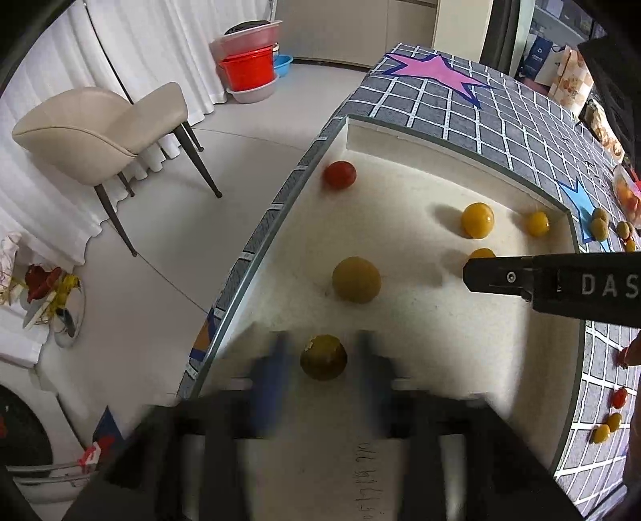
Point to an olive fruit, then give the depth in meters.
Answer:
(323,358), 0.107 meters

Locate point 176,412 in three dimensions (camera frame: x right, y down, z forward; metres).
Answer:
(-0.046, 0.043, 0.058)

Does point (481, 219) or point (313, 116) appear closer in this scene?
point (481, 219)

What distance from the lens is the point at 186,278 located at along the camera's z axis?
761 millimetres

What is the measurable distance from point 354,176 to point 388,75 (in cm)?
23.9

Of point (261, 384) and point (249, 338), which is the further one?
point (249, 338)

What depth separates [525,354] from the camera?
116 millimetres

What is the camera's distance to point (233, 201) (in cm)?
87.4

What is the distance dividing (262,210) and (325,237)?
755mm

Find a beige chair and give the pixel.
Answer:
[100,132]

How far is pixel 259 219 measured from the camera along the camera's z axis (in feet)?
2.736

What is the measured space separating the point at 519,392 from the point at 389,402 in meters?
0.118

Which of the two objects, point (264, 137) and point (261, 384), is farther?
point (264, 137)

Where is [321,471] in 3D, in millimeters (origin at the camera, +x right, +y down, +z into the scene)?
(-1, 104, 100)

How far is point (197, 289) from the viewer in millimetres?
743

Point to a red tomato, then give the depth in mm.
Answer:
(339, 174), 158 mm

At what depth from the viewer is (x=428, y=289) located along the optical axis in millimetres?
138

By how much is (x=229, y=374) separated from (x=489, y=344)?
0.151 metres

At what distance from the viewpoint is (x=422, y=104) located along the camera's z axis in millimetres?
225

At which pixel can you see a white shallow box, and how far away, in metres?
[461,148], 0.146 metres

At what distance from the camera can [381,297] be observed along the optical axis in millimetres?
137
